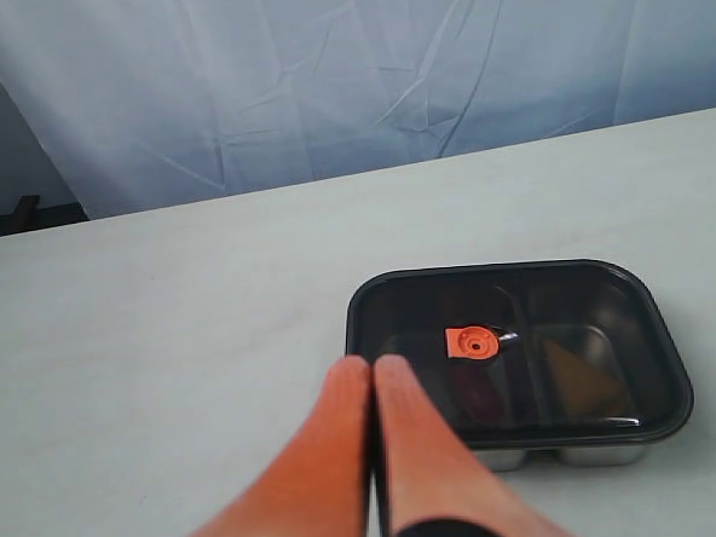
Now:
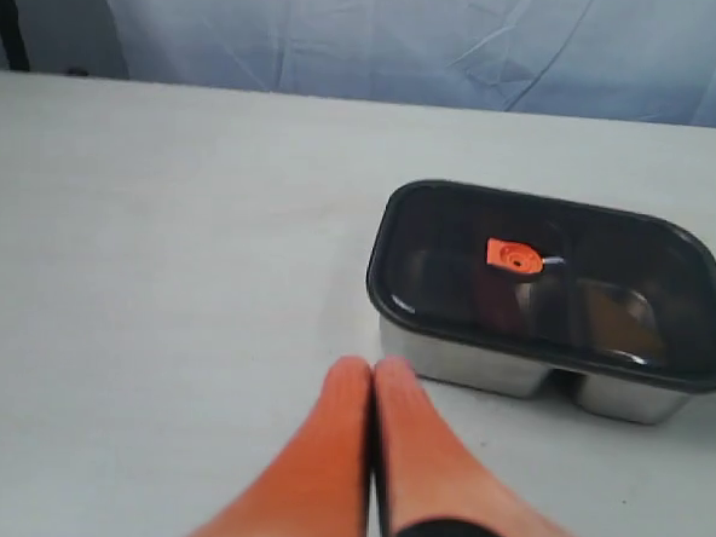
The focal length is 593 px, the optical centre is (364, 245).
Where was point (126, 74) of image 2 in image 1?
[76, 204]
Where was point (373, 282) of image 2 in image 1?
hidden
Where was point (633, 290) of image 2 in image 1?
[588, 325]
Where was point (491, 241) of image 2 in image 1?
[448, 331]
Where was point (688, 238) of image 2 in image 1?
[623, 275]
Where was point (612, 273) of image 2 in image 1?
[568, 315]
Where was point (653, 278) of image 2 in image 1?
[605, 312]
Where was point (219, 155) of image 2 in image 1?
[183, 279]
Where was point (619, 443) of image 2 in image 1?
[606, 489]
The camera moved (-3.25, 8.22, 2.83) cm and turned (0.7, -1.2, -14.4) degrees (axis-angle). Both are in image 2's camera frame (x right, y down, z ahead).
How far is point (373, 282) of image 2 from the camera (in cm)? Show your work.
Same point in image 1: hidden, so can't triangulate
Estimated depth ≈ 35.6 cm
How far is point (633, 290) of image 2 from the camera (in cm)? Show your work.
Same point in image 1: (588, 325)
Lens distortion: small
Corrected for the turn = (588, 325) rotated by (-0.7, 1.2, 14.4) degrees = (574, 388)
Shift in y = 388 - 290 = 98 px
Pixels from centre = 388 - 245 = 143 px
Depth = (focal length · move down - pixels from centre · move ahead) / shift = (593 · 8.22 - 143 · 2.83) / 98 = (4874.46 - 404.69) / 98 = 4469.77 / 98 = 45.6 cm
